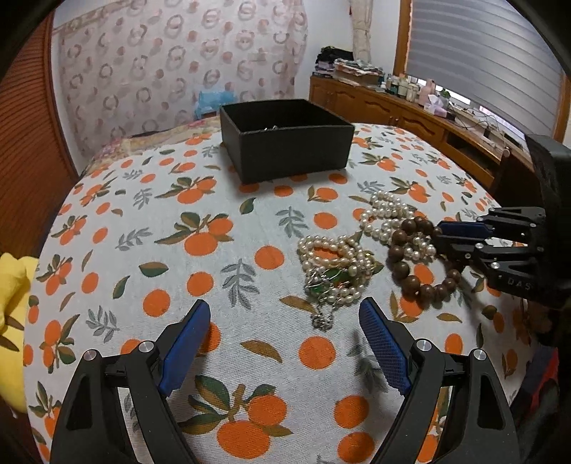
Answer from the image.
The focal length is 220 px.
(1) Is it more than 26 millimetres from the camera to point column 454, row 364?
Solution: Yes
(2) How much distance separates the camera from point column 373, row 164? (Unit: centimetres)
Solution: 26.5 centimetres
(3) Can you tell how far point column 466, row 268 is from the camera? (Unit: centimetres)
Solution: 15.9 centimetres
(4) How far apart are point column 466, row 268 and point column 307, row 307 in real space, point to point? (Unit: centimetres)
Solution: 16.4 centimetres
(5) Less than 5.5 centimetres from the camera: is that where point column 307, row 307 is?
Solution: No
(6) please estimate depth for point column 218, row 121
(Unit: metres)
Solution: 1.147 metres
